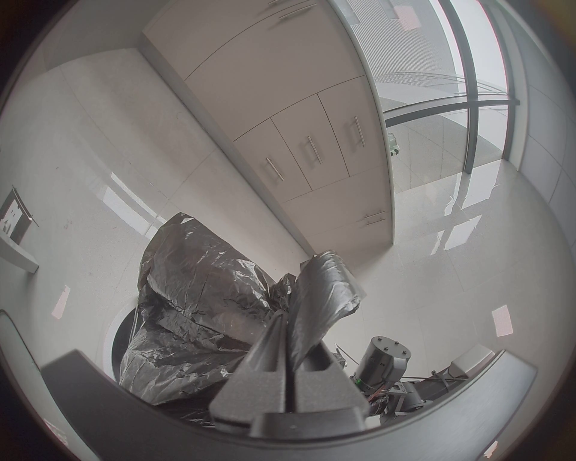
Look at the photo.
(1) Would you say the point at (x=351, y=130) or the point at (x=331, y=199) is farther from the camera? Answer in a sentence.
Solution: Of the point at (x=351, y=130) and the point at (x=331, y=199), the one farther from the camera is the point at (x=331, y=199).
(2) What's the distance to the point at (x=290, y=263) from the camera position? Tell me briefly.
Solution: The depth of the point at (x=290, y=263) is 43.5 inches.
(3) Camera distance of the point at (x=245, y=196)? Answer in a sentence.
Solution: The point at (x=245, y=196) appears at a camera distance of 33.4 inches.
